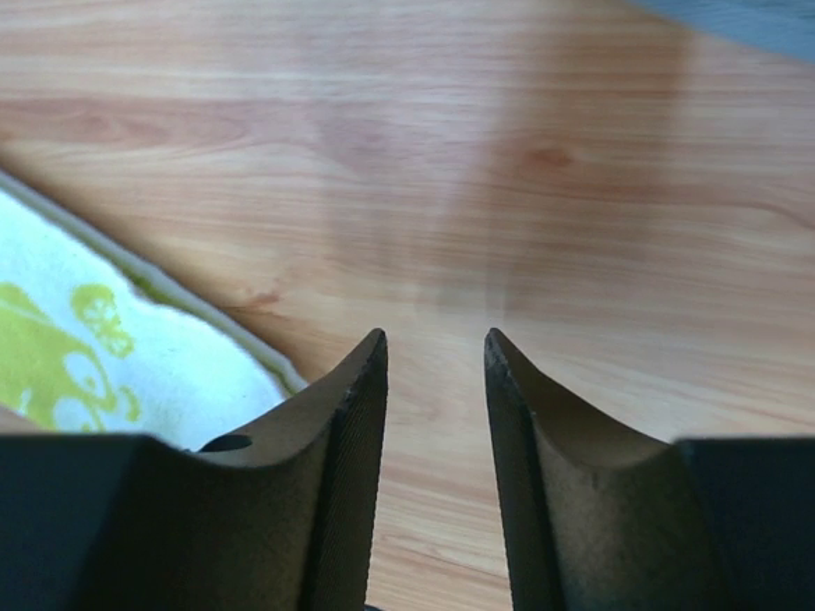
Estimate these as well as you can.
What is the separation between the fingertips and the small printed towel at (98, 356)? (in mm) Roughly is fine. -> 143 mm.
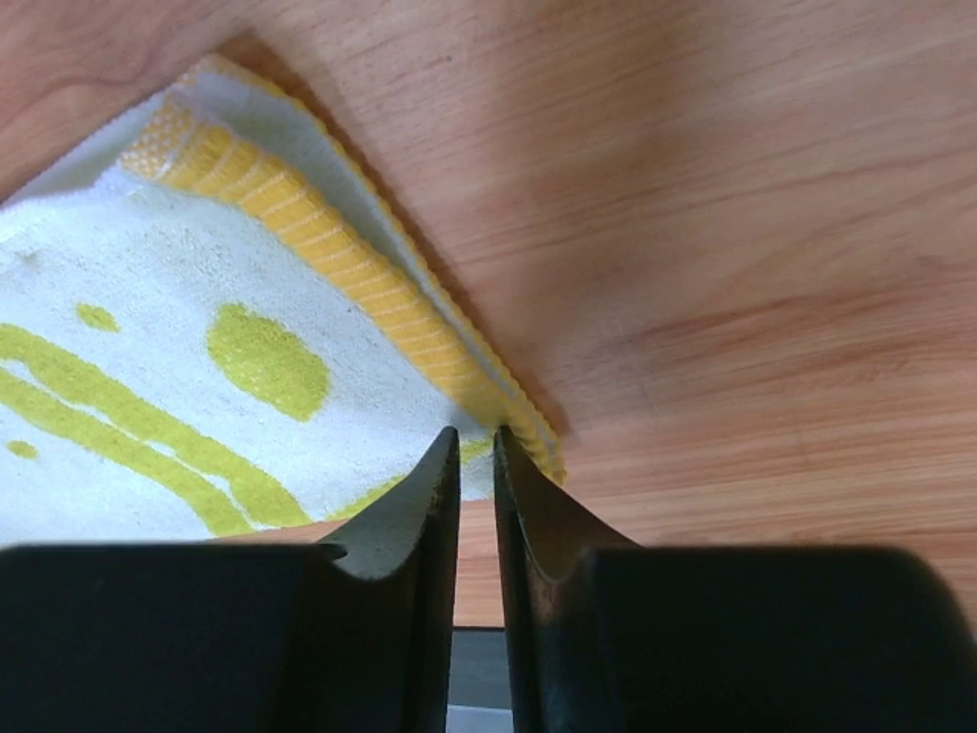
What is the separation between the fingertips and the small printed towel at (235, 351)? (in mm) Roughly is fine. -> 64 mm.
